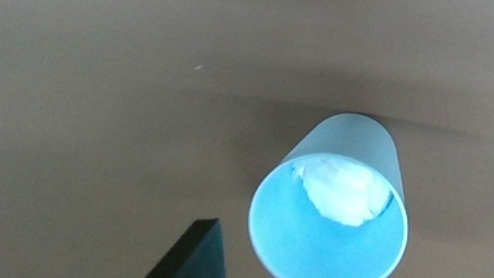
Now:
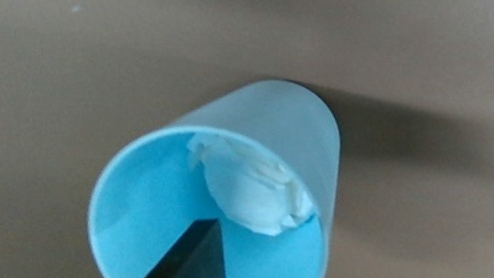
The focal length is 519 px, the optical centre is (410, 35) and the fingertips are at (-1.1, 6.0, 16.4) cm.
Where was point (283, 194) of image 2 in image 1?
[363, 194]
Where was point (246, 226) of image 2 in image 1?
[336, 220]
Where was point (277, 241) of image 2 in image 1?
[359, 230]
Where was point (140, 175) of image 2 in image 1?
[271, 192]
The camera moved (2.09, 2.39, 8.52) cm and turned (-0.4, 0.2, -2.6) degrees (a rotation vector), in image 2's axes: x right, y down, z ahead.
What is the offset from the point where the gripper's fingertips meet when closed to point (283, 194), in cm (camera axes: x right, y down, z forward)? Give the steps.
In image 1: (363, 194)
Lens distortion: small
Corrected for the turn = (363, 194) rotated by (0.4, -0.2, 2.6) degrees = (354, 188)
Disparity in x = 354 - 283 = 71 px
Pixels from centre = 354 - 410 = -56 px
Depth = (focal length * move right - pixels from centre * move ahead) / disparity = (519 * 2.09 - (-56) * 8.52) / 71 = (1084.71 - (-477.12)) / 71 = 1561.83 / 71 = 22.0 cm
Right of the camera = (x - centre x) * depth / focal length = (283 - 410) * 22.0 / 519 = -5.4 cm
Down from the camera = (y - centre y) * depth / focal length = (194 - 35) * 22.0 / 519 = 6.7 cm
Offset = (right, down, depth) - fingertips = (-5.4, 6.7, 22.0) - (-1.1, 6.0, 16.4) = (-4.3, 0.7, 5.6) cm
Would the fingertips close on that exact spot? no
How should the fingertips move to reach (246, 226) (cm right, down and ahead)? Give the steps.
In image 1: (336, 220)
Lens distortion: small
Corrected for the turn = (336, 220) rotated by (0.4, -0.2, 2.6) degrees = (326, 212)
Disparity in x = 326 - 246 = 80 px
Pixels from centre = 326 - 410 = -84 px
Depth = (focal length * move right - pixels from centre * move ahead) / disparity = (519 * 2.09 - (-84) * 8.52) / 80 = (1084.71 - (-715.68)) / 80 = 1800.39 / 80 = 22.5 cm
Right of the camera = (x - centre x) * depth / focal length = (246 - 410) * 22.5 / 519 = -7.1 cm
Down from the camera = (y - centre y) * depth / focal length = (226 - 35) * 22.5 / 519 = 8.3 cm
Offset = (right, down, depth) - fingertips = (-7.1, 8.3, 22.5) - (-1.1, 6.0, 16.4) = (-6.0, 2.3, 6.1) cm
Would the fingertips close on that exact spot? no
